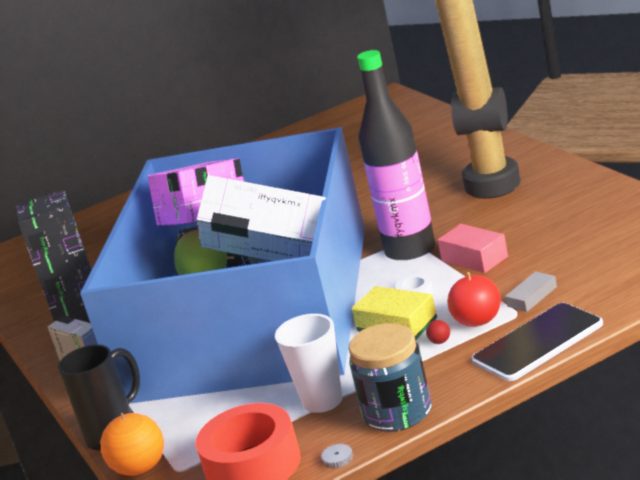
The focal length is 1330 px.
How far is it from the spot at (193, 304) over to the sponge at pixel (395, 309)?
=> 0.26 metres
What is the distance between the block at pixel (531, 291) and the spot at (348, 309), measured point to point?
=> 0.24 metres
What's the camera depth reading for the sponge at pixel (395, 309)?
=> 1.71 metres
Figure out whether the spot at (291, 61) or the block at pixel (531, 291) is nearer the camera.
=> The block at pixel (531, 291)
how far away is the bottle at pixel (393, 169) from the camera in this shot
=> 1.83 metres
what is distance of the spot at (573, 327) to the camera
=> 1.64 metres
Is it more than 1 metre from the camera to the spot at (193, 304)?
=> Yes
